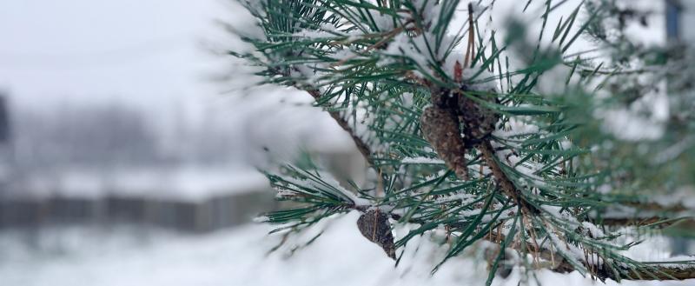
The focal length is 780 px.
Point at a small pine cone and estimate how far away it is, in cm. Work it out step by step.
Pixel: (445, 138)
Opposite edges: (429, 107), (466, 179)
Size in pixels = sqrt((466 - 429)^2 + (179 - 107)^2) = 81 px
True size: about 4.5 cm
Distance from the camera = focal length * true size / size in pixels = 780 * 4.5 / 81 = 43.3 cm
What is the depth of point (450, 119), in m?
0.432
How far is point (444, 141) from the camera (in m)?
0.434
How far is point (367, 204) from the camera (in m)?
0.539
